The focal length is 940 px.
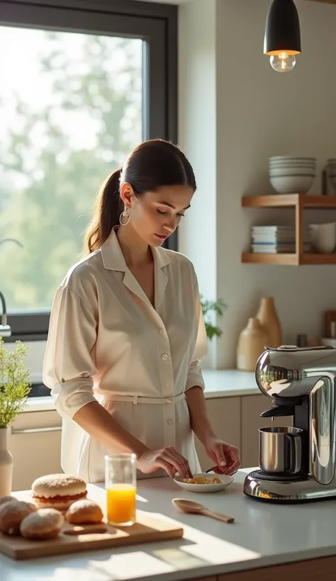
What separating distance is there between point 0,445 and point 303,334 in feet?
7.29

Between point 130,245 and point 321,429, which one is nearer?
point 321,429

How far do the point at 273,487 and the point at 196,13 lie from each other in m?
2.55

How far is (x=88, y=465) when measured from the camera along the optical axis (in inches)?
92.1

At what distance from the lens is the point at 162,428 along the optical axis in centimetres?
236

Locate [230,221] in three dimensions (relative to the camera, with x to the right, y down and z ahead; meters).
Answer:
(0.26, -0.29, 3.95)

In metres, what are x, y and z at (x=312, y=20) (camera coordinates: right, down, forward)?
(0.63, -1.18, 4.07)

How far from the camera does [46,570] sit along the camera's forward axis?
60.6 inches

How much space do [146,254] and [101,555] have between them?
3.27ft

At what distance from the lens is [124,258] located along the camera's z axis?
2371mm

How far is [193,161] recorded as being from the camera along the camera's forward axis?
4023 millimetres

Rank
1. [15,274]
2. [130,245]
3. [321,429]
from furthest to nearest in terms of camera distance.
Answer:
1. [15,274]
2. [130,245]
3. [321,429]

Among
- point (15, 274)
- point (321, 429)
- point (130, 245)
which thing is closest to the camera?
point (321, 429)

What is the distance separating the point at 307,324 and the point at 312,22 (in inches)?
52.2

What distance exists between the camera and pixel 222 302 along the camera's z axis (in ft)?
13.0

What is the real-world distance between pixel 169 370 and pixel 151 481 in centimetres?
29

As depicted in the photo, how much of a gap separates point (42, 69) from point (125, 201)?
66.1 inches

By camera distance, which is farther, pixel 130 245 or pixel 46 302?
pixel 46 302

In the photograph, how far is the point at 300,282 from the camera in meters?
4.15

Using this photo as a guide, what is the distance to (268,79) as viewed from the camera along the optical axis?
3.98 meters

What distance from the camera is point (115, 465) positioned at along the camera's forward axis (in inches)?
70.2

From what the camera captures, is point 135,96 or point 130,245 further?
point 135,96

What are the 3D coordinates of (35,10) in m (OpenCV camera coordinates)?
(-0.54, -1.13, 3.77)
